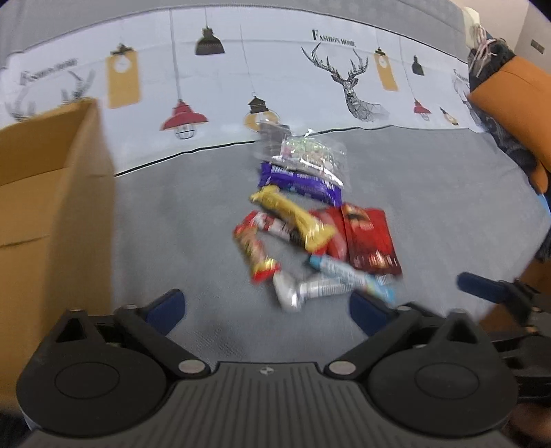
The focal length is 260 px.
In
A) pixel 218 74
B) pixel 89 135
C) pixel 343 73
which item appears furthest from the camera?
pixel 343 73

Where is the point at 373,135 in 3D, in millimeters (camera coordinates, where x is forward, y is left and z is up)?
(478, -215, 198)

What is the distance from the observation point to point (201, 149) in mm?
387

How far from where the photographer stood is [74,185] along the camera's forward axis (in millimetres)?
182

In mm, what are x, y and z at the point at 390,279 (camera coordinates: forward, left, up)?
(295, -151, -61)

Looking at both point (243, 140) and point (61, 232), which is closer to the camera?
point (61, 232)

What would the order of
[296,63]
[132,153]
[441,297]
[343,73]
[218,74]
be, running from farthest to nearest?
[343,73]
[296,63]
[218,74]
[132,153]
[441,297]

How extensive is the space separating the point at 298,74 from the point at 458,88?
0.704m

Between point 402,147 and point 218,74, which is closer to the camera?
point 218,74

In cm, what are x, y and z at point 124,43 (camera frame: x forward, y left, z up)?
(32.2, 26.9, 34.7)

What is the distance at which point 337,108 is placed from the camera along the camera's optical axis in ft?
1.608

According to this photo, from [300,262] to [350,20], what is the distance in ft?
2.046

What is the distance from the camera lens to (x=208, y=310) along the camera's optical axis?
0.814 ft

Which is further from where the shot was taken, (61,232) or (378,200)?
(378,200)

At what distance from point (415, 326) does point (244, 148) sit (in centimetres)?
37.7

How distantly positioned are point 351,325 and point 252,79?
444 millimetres

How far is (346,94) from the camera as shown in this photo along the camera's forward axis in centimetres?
50.1

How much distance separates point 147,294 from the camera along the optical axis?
248mm

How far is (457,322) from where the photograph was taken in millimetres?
67

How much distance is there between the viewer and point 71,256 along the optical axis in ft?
0.548

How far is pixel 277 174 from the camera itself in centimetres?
34.9

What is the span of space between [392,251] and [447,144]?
0.451 meters

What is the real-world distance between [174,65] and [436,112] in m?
0.718
